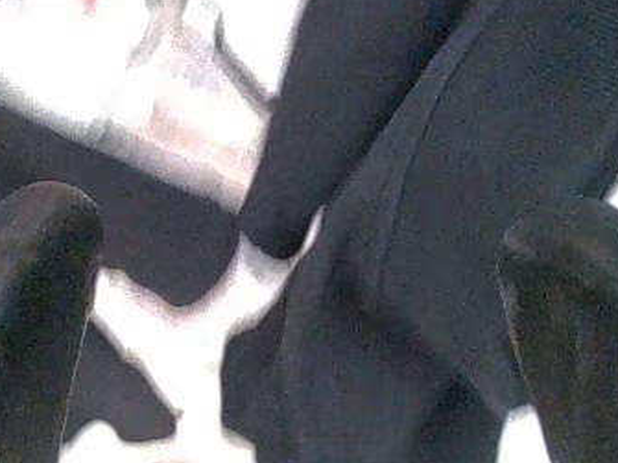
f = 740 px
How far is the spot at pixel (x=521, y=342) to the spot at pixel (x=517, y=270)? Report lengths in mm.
9 mm.
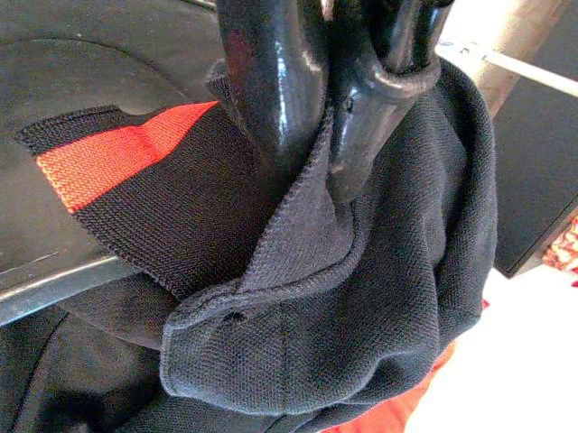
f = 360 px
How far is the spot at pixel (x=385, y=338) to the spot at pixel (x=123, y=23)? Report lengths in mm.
315 mm.
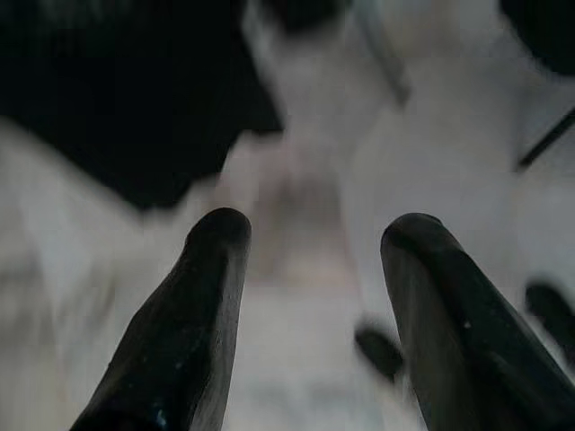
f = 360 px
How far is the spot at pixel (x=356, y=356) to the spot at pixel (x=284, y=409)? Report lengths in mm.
157 mm.
